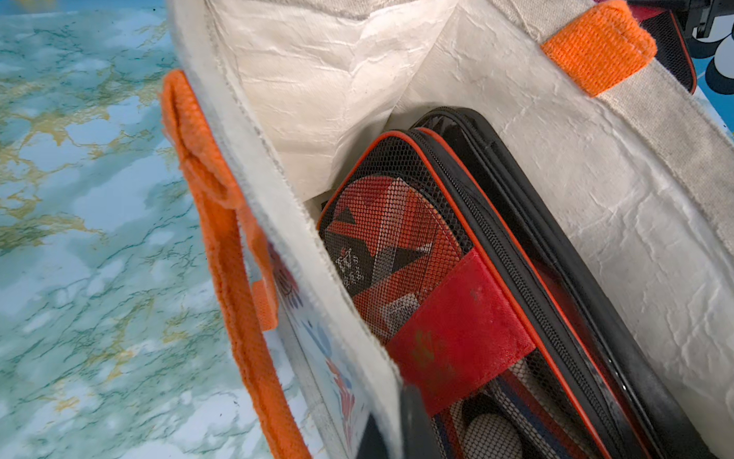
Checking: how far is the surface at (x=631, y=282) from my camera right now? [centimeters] The depth is 18 centimeters.
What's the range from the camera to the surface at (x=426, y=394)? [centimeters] About 24 centimeters from the camera.
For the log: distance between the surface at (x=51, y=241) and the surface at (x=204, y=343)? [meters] roughly 0.14 meters
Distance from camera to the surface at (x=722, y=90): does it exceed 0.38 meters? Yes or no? yes
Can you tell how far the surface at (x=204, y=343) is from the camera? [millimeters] It's roughly 293 millimeters from the lens.
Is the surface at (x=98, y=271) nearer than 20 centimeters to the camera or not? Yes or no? no
